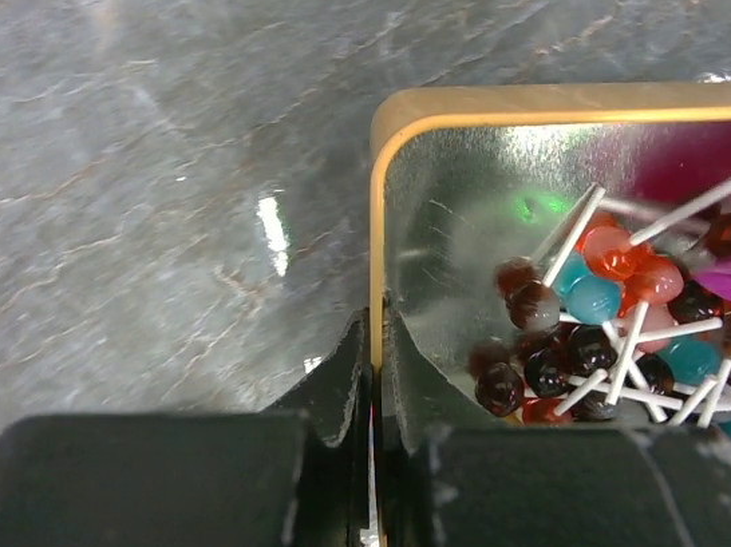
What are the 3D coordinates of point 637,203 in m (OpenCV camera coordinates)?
(0.090, -0.023, 0.169)

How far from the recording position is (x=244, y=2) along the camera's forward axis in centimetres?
17.0

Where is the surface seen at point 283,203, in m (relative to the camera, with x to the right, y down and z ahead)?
(-0.029, -0.025, 0.186)

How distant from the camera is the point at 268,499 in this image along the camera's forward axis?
3.2 cm

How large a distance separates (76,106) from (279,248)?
8.1 centimetres

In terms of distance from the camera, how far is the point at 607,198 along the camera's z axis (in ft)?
0.549

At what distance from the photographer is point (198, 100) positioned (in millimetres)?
176

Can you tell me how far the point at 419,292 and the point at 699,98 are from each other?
0.099 meters

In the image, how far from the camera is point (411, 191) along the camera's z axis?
0.162 metres

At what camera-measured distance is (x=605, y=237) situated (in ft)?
0.565

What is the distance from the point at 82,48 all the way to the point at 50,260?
0.072 metres

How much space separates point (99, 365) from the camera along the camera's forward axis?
7.73 inches

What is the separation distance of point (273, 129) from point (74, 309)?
9.6 cm

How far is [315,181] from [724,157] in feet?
0.447

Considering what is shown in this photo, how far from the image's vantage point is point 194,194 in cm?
18.3

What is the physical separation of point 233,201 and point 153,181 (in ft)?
0.091

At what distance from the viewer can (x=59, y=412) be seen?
20.0cm

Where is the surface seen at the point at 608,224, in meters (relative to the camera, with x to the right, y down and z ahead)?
(0.082, -0.017, 0.173)
